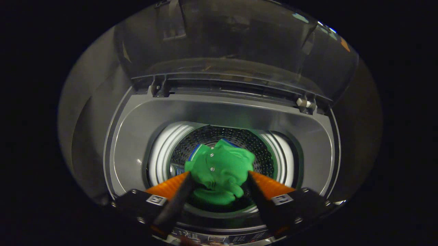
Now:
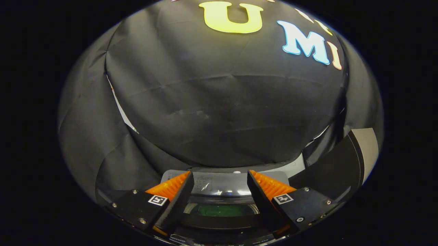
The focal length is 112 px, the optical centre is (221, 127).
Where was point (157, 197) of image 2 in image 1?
on the gripper
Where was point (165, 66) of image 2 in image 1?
out of view
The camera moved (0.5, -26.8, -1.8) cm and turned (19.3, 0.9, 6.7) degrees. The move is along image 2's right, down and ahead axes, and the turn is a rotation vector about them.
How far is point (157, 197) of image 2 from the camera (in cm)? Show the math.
Same point in image 1: it moves with the camera, so can't triangulate
Depth ≈ 6.6 cm
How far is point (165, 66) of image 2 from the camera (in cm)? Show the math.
Same point in image 1: out of view, so can't triangulate
Depth ≈ 26.9 cm
